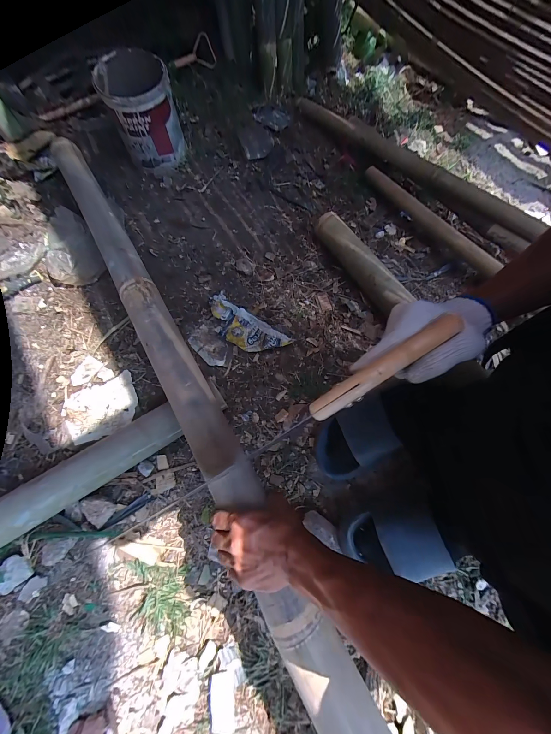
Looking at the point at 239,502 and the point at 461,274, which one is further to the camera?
the point at 461,274

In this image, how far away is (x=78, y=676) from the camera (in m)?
0.407

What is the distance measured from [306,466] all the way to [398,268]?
0.577 meters

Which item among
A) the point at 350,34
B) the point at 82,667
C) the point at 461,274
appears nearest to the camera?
the point at 82,667

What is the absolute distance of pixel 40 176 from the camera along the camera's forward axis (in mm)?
795

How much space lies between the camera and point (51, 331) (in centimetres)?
61.9

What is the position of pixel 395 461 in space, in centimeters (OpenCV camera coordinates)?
(23.7, 18.7, 52.6)

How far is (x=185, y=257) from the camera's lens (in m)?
0.719

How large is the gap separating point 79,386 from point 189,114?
3.134 ft

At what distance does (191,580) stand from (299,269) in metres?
0.707

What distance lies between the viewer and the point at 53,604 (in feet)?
1.427

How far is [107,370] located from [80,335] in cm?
12.5

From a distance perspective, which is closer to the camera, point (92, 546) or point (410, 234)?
point (92, 546)

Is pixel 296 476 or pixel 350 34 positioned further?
pixel 350 34

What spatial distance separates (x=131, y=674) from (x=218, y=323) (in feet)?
2.054

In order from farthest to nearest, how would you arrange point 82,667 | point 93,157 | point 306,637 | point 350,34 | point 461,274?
point 350,34 > point 93,157 > point 461,274 > point 82,667 > point 306,637

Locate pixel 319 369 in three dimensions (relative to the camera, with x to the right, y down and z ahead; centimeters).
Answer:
(9.8, 0.7, 59.7)

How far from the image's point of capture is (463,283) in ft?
2.328

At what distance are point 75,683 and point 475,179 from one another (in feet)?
5.052

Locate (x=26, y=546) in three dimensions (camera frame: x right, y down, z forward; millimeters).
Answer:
(-427, 308, 457)

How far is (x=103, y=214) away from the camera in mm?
599

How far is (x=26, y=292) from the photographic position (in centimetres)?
65.3

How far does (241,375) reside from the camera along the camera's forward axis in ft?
1.963
